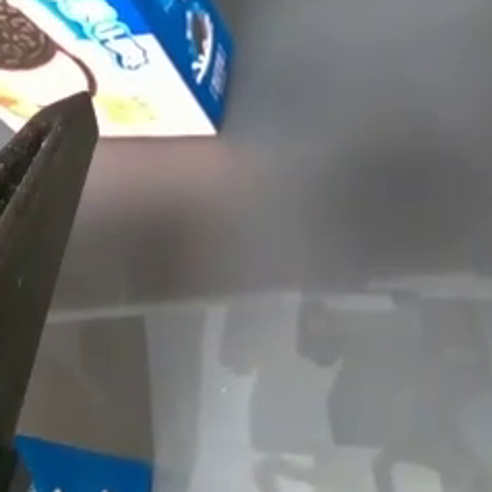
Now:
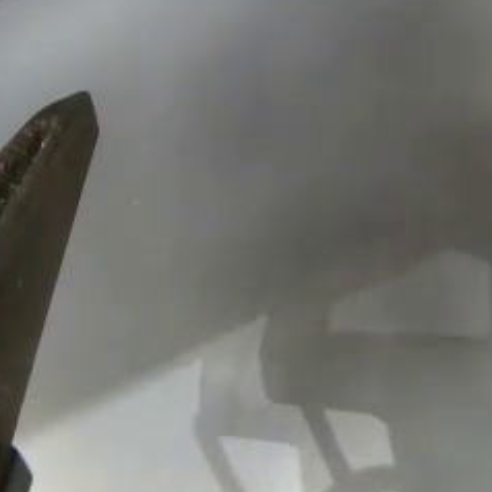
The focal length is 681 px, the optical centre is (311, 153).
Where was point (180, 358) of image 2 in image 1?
out of view
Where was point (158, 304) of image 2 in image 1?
out of view
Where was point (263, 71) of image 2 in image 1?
out of view
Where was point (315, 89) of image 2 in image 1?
out of view
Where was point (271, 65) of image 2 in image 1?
out of view
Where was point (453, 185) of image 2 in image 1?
out of view
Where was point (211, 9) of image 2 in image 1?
out of view
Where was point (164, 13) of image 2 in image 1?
out of view
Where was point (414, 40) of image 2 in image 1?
out of view
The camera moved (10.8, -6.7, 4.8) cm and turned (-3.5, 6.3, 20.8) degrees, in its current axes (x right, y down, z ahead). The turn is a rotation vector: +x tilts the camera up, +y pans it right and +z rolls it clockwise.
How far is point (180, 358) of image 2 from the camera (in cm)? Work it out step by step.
Same point in image 1: out of view, so can't triangulate
Depth by eye ≈ 19.6 cm
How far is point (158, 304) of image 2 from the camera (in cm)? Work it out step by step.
Same point in image 1: out of view, so can't triangulate
Depth by eye ≈ 20.3 cm
